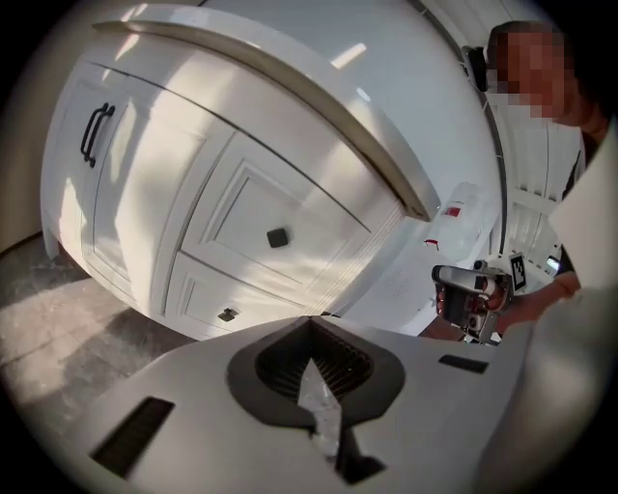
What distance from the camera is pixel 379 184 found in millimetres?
241

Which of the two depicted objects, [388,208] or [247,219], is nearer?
[247,219]

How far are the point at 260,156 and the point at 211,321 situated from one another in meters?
0.367

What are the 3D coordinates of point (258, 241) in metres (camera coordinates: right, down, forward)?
(-0.086, -0.007, 0.238)

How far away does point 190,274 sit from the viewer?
0.230m

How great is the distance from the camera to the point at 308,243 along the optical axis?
0.261 meters

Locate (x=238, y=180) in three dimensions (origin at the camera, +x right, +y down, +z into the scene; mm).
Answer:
(-102, -95, 190)

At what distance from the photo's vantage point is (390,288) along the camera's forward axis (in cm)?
69.9

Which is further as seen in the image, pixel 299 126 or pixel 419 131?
pixel 419 131

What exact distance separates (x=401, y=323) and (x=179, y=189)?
89.1 centimetres

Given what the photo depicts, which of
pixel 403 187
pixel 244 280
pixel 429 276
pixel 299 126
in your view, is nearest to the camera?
pixel 299 126

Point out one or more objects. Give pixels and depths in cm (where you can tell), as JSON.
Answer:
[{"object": "small dark knob", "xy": [277, 236], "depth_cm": 23.5}, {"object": "white cabinet", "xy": [145, 193]}]

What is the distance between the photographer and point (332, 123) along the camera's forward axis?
0.176 m

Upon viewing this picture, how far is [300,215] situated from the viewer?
0.772 feet

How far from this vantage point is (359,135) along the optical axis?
0.172 meters

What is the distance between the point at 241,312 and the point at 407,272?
2.534 feet

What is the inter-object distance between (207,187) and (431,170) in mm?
1178

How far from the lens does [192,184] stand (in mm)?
173
